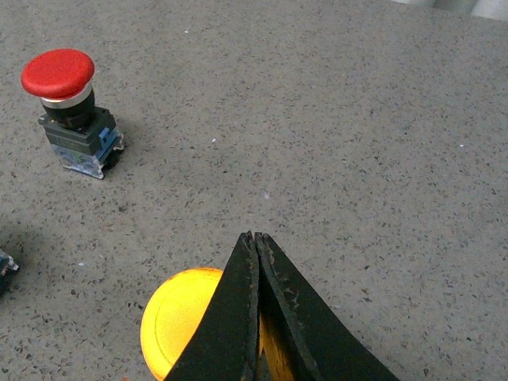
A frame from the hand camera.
### In a camera coordinate system whose z axis points into the scene, would the yellow cap @ 176,308 sit at a lower z than the red button @ 57,74?
yes

### If I drag the yellow cap @ 176,308 straight away from the red button @ 57,74, which way does it move in the image, right or left?
right

### Hauling the yellow cap @ 176,308 over to the red button @ 57,74, which side of the yellow cap @ 176,308 is the trailing side, left or right?
right

### Would a student be correct in claiming the camera is closer to the yellow cap @ 176,308 than to the red button @ 57,74?
yes

### In top-left-origin pixel coordinates, is the y of the red button @ 57,74 minus the y of the yellow cap @ 176,308 negative or positive?
negative

